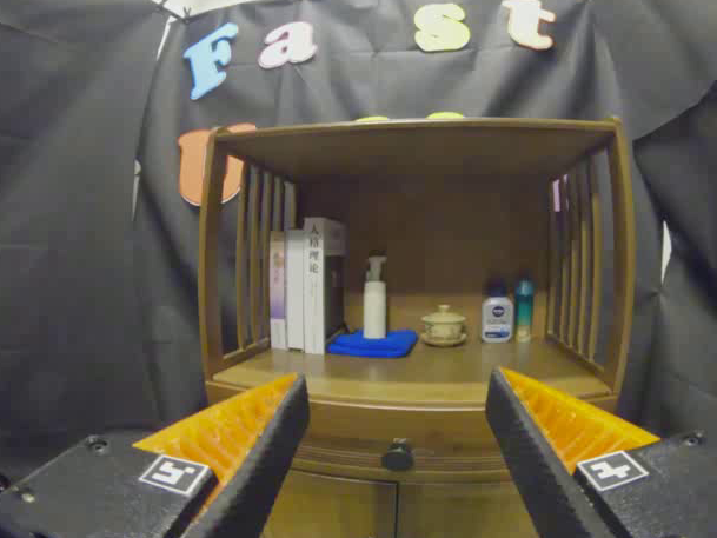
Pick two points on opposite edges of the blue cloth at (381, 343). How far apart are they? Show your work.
True size: about 16.4 cm
Edge pixels: (330, 343), (415, 343)
Size in the image = 415 - 330 = 85 px
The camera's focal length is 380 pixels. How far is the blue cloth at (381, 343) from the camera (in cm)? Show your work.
Depth = focal length * true size / size in the image = 380 * 16.4 / 85 = 73.3 cm
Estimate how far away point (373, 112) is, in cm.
122.7
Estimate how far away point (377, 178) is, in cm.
90.2
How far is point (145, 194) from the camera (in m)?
1.202
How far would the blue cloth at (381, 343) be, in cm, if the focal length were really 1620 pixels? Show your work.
Depth = focal length * true size / size in the image = 1620 * 16.4 / 85 = 312.6 cm
